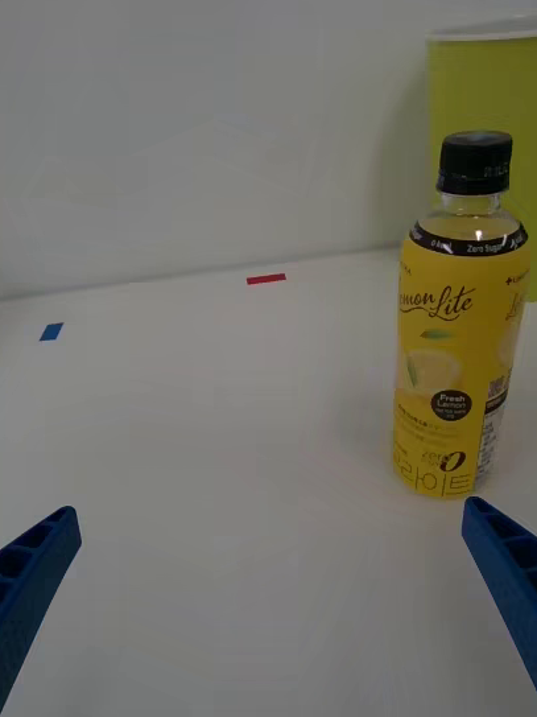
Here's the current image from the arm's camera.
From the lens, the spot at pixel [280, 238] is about 0.63 metres away.
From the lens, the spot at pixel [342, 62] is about 0.53 metres away.
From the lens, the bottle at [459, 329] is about 0.25 metres away.
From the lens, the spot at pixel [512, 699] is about 0.22 metres away.
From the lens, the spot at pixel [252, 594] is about 0.28 metres away.
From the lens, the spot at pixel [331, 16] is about 0.51 metres away.
